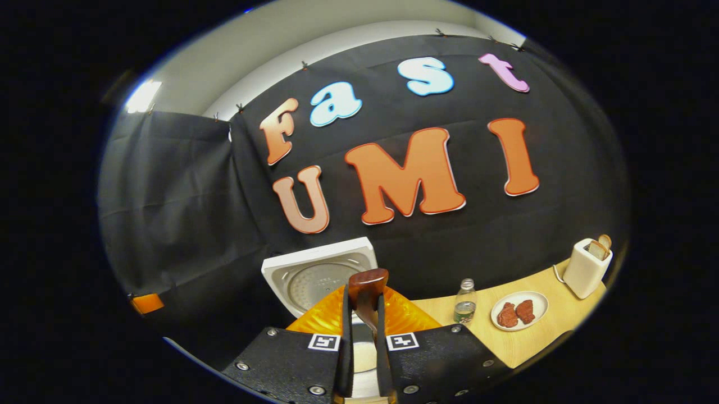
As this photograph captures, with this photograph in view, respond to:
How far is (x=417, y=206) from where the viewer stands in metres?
0.591

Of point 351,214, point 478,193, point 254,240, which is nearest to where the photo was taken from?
point 478,193

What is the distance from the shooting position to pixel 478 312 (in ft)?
1.277

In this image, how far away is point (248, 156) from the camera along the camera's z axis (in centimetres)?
85.4

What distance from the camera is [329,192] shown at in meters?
0.696

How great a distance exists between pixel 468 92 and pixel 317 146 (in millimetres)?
640

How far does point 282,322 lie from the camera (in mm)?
719

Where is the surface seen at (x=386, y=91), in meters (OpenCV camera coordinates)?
(0.094, -0.482, 0.538)

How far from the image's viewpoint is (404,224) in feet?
2.030

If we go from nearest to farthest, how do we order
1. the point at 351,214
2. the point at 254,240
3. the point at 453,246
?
the point at 453,246 < the point at 351,214 < the point at 254,240

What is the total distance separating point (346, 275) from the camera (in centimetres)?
35.5

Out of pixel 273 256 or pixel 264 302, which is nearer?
pixel 264 302

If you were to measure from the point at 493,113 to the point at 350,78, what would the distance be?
0.577m

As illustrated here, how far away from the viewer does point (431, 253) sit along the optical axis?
0.602 meters

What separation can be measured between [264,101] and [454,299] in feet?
4.623

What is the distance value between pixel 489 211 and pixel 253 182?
1110mm

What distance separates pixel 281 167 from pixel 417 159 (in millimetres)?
598

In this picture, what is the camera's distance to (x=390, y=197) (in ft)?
2.021

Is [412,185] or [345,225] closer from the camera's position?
[412,185]

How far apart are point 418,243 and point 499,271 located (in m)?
0.376

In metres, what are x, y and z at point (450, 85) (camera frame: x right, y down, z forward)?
(0.324, -0.494, 0.450)

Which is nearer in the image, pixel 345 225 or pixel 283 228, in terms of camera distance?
pixel 345 225

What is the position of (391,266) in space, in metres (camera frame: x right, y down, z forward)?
(0.117, 0.270, 0.667)
